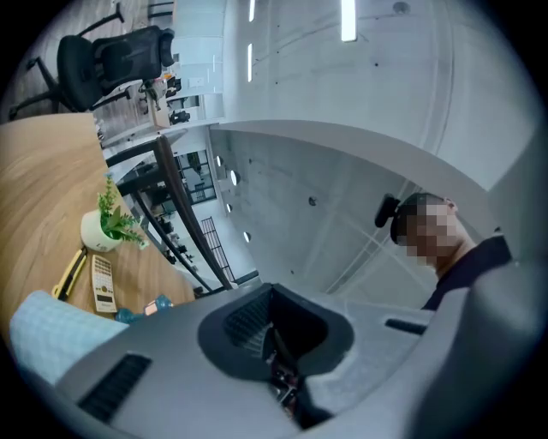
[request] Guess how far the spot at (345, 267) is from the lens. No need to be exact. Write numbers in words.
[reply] two hundred seventy-seven centimetres
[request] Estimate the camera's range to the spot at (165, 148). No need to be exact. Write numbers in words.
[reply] forty-five centimetres
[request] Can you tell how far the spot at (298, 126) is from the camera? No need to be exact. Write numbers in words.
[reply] one hundred nineteen centimetres
